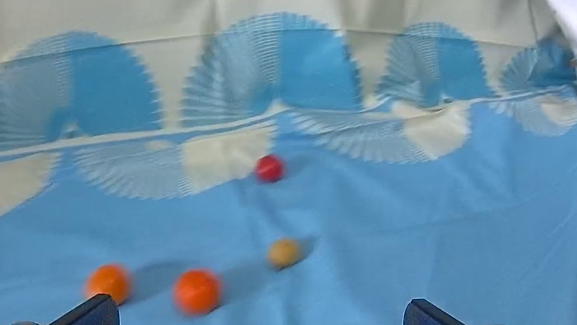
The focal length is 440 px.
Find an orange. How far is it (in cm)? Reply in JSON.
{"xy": [196, 291], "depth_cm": 34.1}
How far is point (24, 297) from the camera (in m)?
0.36
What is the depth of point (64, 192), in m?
0.50
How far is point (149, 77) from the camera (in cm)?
58.1
